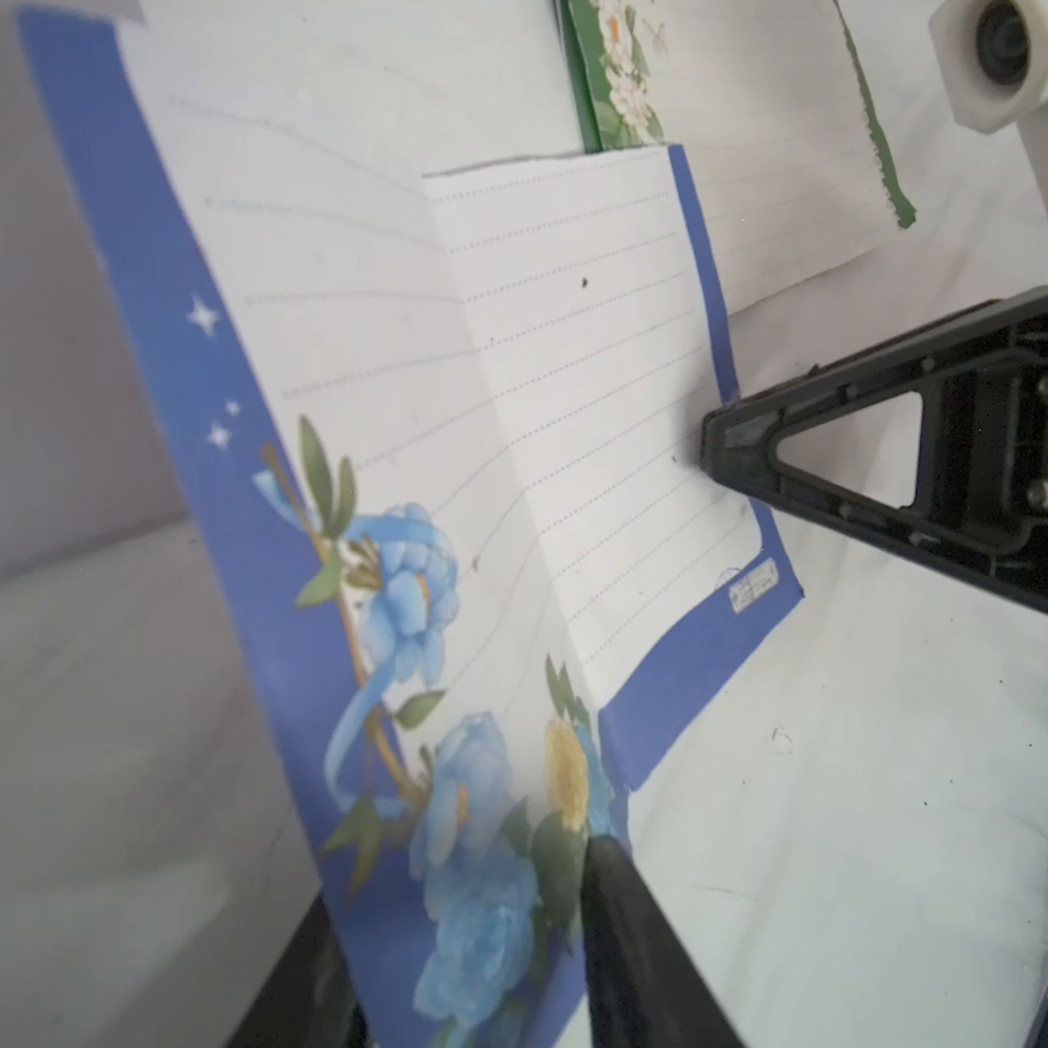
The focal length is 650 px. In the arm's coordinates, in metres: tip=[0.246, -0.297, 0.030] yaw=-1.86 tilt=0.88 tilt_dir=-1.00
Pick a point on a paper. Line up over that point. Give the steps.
Paper: pixel (719, 56)
Where the gripper would land: (489, 877)
Error right in the image ~ 0.098 m
Error up in the image ~ 0.190 m
Image right, in the arm's axes = (cos(yaw), sin(yaw)) = (cos(-1.86), sin(-1.86)) = (-0.285, -0.958)
Image up, in the arm's axes = (-sin(yaw), cos(yaw)) = (0.958, -0.285)
Move = error right * image right + error up * image up = 0.098 * (-0.285, -0.958) + 0.190 * (0.958, -0.285) = (0.154, -0.148) m
New position = tip + move = (0.246, -0.297) + (0.154, -0.148) = (0.400, -0.445) m
Length of the move = sqrt(0.154**2 + (-0.148)**2) = 0.214 m
Already lined up (within 0.02 m)? 0.214 >= 0.02, so no
